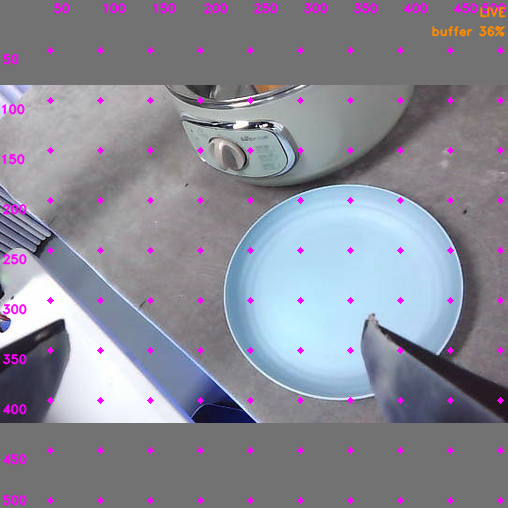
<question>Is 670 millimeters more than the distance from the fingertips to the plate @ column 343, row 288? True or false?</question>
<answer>True</answer>
